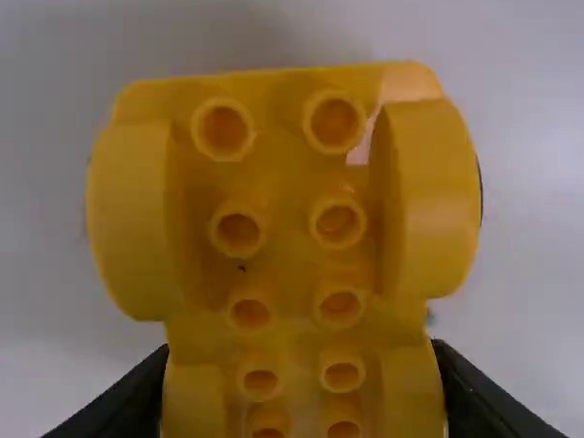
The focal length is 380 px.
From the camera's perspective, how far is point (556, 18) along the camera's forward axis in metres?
0.09

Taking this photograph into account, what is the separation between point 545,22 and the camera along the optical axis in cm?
9.0

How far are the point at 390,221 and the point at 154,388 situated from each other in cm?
5.5

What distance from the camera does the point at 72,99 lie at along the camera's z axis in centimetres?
8.7

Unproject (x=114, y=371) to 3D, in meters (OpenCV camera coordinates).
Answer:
(-0.056, 0.048, 0.120)

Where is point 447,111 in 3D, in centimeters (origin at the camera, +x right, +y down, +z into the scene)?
(2.5, -1.7, 6.0)

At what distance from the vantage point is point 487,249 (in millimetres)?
116

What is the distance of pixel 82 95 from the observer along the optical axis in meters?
0.09

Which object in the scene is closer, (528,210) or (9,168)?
(9,168)

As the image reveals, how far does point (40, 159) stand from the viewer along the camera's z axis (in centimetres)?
9.0

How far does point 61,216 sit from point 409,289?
0.09 metres

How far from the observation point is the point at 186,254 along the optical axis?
0.202 ft

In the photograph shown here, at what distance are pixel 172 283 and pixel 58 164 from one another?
2.13 inches

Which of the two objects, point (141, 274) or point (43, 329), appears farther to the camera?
point (43, 329)

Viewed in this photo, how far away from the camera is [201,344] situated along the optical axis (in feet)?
0.24

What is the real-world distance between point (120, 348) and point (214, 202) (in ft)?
0.26

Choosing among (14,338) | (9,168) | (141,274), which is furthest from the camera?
(14,338)

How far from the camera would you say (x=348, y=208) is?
6.2 centimetres

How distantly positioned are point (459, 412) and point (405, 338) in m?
0.02

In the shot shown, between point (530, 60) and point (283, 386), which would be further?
point (530, 60)

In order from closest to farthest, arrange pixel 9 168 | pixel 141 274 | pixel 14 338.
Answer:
1. pixel 141 274
2. pixel 9 168
3. pixel 14 338

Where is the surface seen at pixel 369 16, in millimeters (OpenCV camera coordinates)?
(18, -46, 86)

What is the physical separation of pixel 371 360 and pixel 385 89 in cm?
5.0
